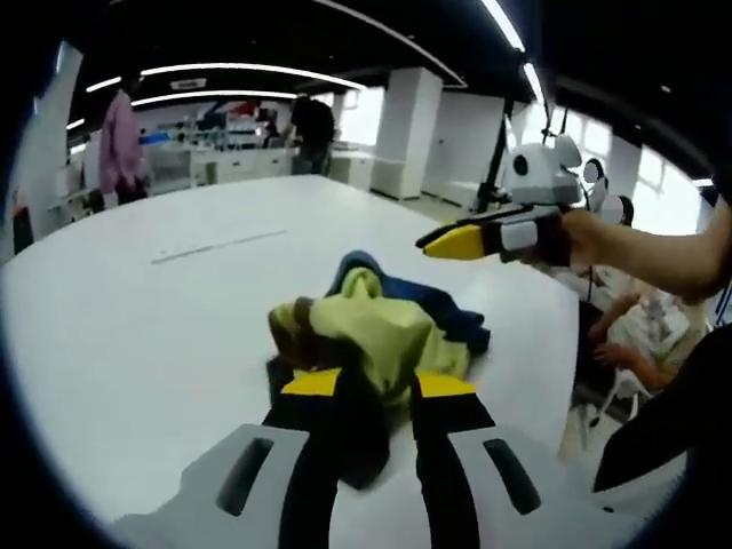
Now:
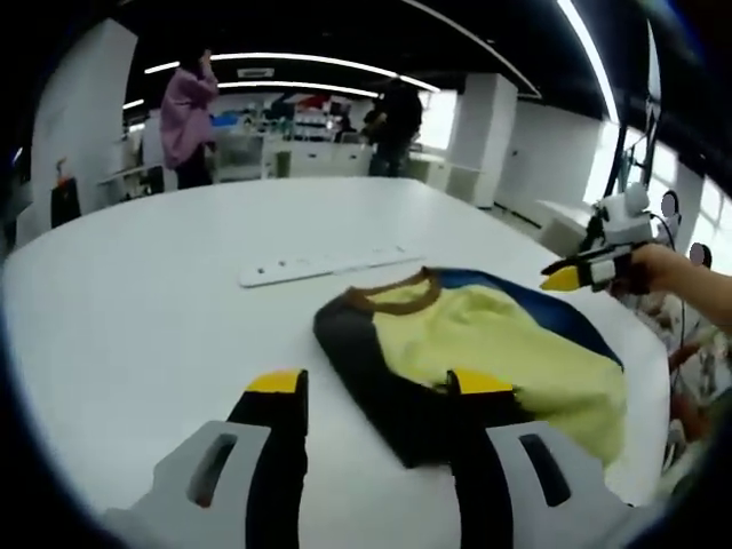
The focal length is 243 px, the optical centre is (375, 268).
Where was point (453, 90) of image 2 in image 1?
[379, 87]
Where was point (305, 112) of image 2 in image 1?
[237, 120]
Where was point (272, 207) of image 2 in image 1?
[183, 211]
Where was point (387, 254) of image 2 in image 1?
[255, 232]
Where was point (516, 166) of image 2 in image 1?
[443, 154]
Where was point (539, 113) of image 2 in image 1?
[465, 102]
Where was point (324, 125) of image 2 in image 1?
[254, 131]
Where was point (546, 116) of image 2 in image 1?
[472, 104]
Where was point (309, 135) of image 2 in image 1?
[240, 143]
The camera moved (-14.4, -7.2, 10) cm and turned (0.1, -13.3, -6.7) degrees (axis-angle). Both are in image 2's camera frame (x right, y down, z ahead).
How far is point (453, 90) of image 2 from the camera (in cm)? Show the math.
In image 1: (379, 87)
Lens distortion: too large to triangulate
Depth ≈ 402.8 cm
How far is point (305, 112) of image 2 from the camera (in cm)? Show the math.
In image 1: (237, 120)
Lens distortion: too large to triangulate
Depth ≈ 463.7 cm
